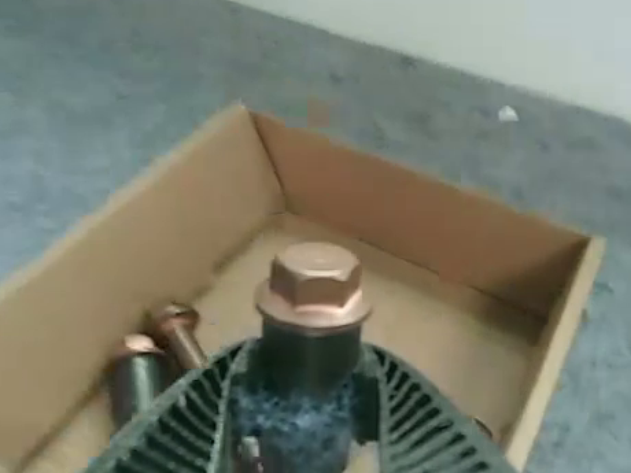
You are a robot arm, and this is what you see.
Of pixel <379, 128> and pixel <327, 144>, the camera is closer to pixel <327, 144>.
Of the box at <412, 217> and pixel <106, 178>, the camera is closer to the box at <412, 217>.
Of pixel <521, 77> and pixel <314, 439>, the camera is closer to pixel <314, 439>.
Of pixel <3, 222> and pixel <100, 36>, the camera is closer to pixel <3, 222>.
The vector from pixel <100, 36> to the box at <412, 217> has a length of twenty-seven centimetres.
